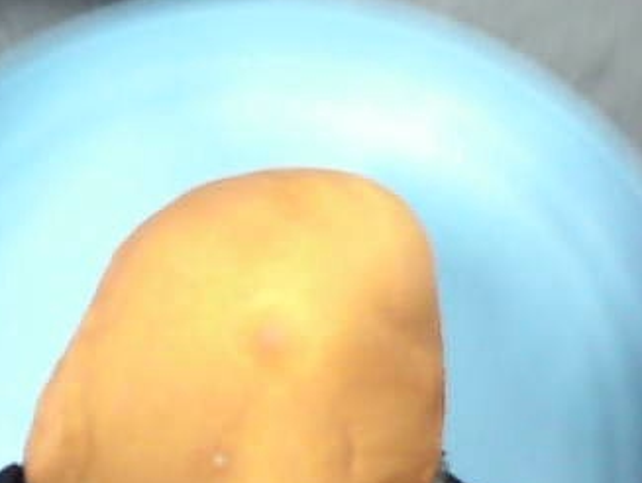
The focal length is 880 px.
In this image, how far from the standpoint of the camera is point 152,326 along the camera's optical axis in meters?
0.107

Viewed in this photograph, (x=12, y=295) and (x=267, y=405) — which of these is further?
(x=12, y=295)

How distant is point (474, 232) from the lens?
218mm

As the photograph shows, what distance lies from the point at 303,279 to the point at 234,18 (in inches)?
4.87

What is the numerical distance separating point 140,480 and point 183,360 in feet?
0.049

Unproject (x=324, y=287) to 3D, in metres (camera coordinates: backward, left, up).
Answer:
(-0.109, 0.000, -0.006)

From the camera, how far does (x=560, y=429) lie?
8.05 inches

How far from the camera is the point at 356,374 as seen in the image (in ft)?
0.353

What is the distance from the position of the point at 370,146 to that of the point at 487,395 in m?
0.066

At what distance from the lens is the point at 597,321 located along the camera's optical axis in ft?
0.689

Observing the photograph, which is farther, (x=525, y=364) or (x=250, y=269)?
(x=525, y=364)

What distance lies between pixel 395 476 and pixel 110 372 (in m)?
0.038

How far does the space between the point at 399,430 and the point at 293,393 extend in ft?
0.054

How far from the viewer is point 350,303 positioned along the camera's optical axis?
110mm

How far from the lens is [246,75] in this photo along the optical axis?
0.222 meters

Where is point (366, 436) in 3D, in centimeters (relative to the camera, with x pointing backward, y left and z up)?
(-10.7, -0.6, -2.4)

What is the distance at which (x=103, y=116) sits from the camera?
218 mm

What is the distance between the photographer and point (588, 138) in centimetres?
20.8

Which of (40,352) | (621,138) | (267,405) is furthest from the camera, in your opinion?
(621,138)

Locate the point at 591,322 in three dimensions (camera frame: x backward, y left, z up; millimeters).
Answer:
(-210, -61, -19)

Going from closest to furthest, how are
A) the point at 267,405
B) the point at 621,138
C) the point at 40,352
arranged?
1. the point at 267,405
2. the point at 40,352
3. the point at 621,138

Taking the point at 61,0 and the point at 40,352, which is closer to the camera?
the point at 40,352

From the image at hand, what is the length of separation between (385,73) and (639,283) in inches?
2.96
